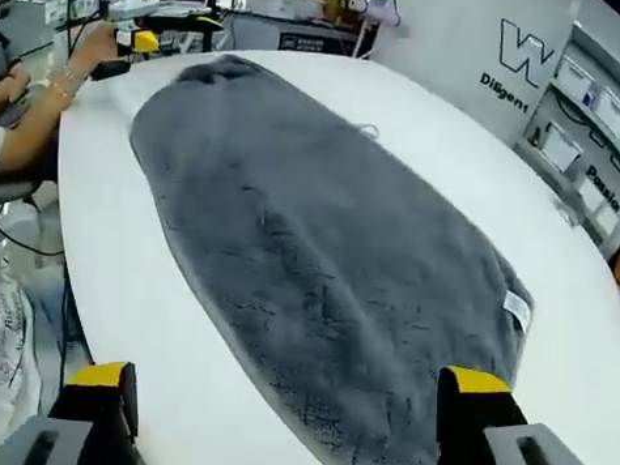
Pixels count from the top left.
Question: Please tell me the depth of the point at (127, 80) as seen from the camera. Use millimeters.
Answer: The point at (127, 80) sits about 412 millimeters away.

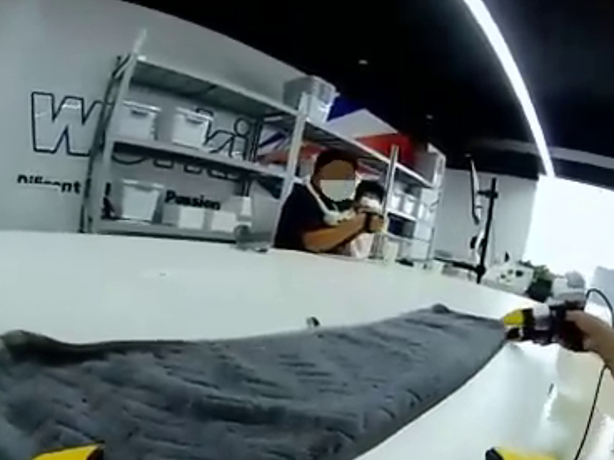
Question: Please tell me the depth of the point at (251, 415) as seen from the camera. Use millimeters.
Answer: The point at (251, 415) sits about 184 millimeters away.

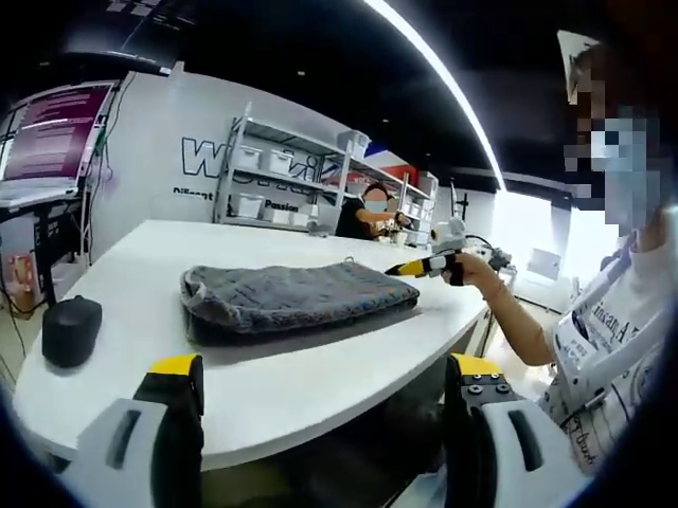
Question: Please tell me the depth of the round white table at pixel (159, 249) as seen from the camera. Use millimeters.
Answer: The round white table at pixel (159, 249) sits about 422 millimeters away.

